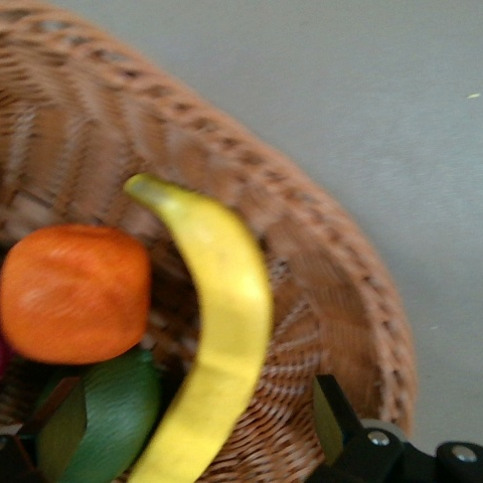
The alignment correction needed for the orange fruit @ (74, 292) in the gripper's own frame is 5.6 cm left and 3.7 cm up.
Of the green fruit @ (104, 421) and the banana @ (215, 333), the fingertips are closer to the banana.
The remaining forward travel before the fingers are even with the orange fruit @ (74, 292) is 1.2 cm.
